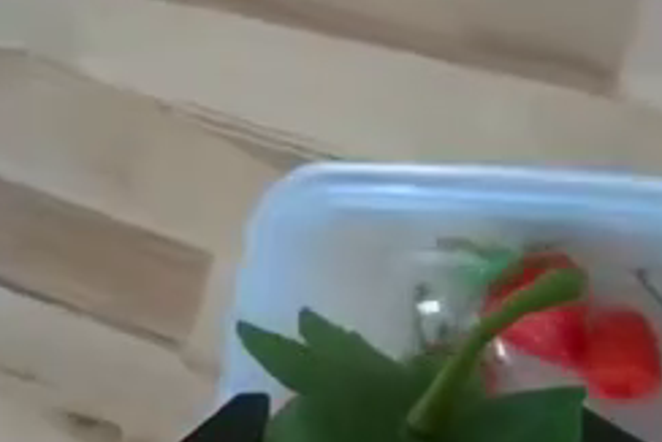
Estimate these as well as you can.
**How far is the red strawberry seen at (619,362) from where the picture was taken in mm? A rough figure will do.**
254 mm

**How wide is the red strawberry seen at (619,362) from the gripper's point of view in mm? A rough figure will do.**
22 mm

